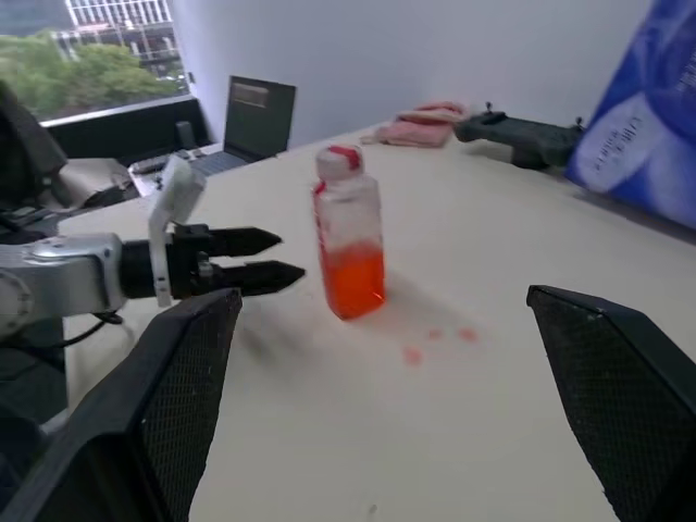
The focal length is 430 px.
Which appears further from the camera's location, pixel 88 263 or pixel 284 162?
pixel 284 162

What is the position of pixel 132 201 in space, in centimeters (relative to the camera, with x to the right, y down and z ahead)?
(-35.7, -10.2, 72.8)

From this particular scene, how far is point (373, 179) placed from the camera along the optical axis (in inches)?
14.96

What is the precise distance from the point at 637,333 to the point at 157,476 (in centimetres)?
7.8

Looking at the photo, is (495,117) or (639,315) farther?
(495,117)

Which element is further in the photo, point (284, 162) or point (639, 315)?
point (284, 162)

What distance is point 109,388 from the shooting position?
0.06 metres

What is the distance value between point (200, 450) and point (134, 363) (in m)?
0.02

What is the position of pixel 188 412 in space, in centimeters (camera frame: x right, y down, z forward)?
(-2.5, 2.5, 7.1)

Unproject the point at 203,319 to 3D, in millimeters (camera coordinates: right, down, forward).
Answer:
(-26, 11, 80)

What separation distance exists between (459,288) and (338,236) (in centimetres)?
15.4

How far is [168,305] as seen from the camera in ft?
1.19

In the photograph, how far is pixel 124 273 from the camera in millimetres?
355

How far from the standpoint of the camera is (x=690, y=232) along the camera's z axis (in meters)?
0.50

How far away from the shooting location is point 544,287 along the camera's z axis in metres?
0.10

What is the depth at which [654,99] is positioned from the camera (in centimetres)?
48.7

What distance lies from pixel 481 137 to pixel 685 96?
29.8 centimetres

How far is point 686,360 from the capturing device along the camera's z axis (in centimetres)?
6.5

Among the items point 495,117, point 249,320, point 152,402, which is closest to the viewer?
point 152,402

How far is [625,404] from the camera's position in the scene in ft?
0.23

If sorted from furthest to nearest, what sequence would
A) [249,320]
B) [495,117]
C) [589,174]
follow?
[495,117]
[589,174]
[249,320]

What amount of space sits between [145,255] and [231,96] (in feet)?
3.12
